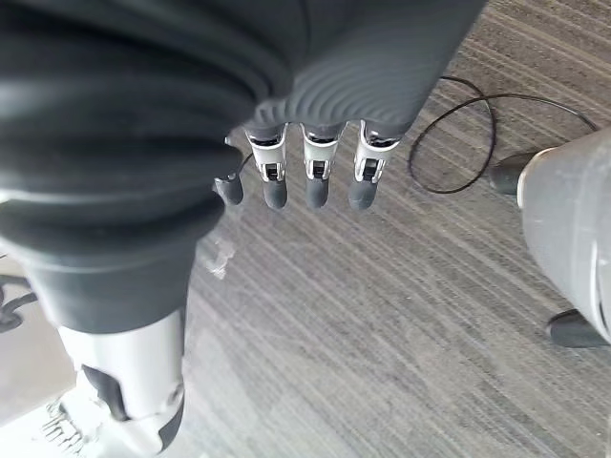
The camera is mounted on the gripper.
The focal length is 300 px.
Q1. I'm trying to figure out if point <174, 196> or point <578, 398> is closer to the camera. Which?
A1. Point <174, 196>

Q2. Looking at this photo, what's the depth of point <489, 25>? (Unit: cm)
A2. 51.0 cm

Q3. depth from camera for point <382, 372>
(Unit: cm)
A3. 69.7 cm

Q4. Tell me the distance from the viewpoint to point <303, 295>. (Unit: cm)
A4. 76.1 cm

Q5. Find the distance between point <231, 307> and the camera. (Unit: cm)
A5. 87.0 cm

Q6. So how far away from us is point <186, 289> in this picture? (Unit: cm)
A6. 6.8 cm

